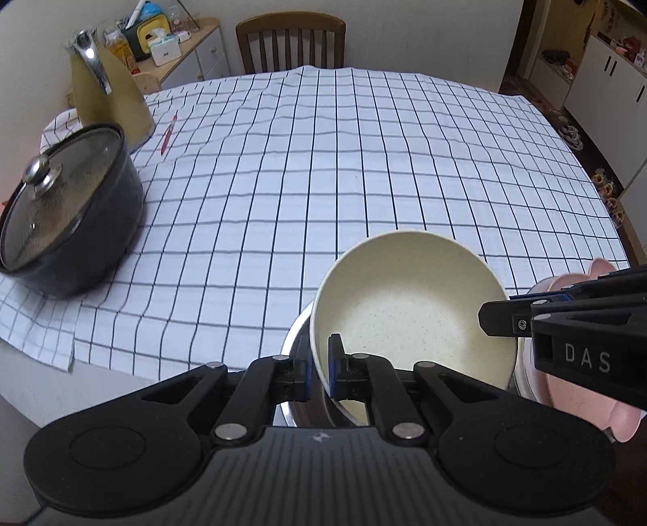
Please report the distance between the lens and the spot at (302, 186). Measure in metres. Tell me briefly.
Measured from the camera, the spot at (302, 186) is 0.401 m away.
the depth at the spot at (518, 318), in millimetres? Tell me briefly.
The spot at (518, 318) appears at a camera distance of 130 mm.
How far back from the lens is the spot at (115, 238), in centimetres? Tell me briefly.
Along the camera's viewing axis, the spot at (115, 238) is 31.4 cm out.
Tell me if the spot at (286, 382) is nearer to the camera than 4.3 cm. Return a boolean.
false
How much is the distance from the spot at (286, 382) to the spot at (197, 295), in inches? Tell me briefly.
As the crow flies, the spot at (286, 382) to the spot at (197, 295) is 10.3 in.
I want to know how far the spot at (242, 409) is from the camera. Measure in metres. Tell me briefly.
The spot at (242, 409) is at a depth of 0.068 m.
